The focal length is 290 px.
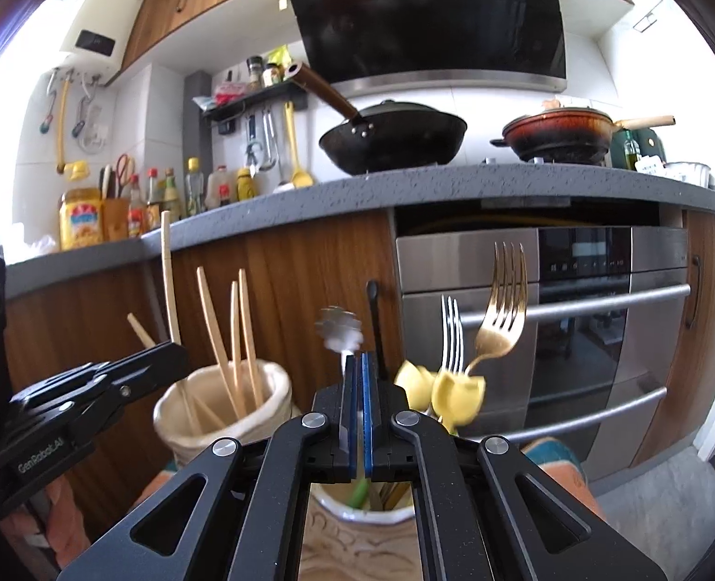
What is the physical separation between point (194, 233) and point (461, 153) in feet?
2.618

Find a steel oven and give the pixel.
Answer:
(570, 319)

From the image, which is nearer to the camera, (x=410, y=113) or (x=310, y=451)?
(x=310, y=451)

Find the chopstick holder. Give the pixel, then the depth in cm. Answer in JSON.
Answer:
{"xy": [277, 386], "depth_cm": 14.1}

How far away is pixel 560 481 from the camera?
0.525 ft

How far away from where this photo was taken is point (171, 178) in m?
0.751

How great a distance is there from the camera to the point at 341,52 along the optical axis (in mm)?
671

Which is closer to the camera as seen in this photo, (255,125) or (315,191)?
(315,191)

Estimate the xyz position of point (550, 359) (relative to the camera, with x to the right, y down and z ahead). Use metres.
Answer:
(0.296, 0.106, 0.361)

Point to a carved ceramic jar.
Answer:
[360, 544]

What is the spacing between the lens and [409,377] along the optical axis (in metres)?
0.150

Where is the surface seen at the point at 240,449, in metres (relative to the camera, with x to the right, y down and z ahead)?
(-0.032, 0.043, 0.065)

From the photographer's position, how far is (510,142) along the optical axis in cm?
58.8

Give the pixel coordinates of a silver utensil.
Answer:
[340,332]

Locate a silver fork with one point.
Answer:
[451, 334]

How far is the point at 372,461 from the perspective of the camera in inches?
2.61

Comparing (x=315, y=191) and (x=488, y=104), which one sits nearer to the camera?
(x=315, y=191)

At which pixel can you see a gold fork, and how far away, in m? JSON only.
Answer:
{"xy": [503, 310], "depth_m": 0.135}

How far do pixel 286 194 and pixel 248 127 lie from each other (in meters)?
0.731

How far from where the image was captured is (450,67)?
0.677m

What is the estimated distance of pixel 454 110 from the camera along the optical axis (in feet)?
2.527

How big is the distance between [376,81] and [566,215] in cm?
71.6

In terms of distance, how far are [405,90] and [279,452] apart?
3.355 feet
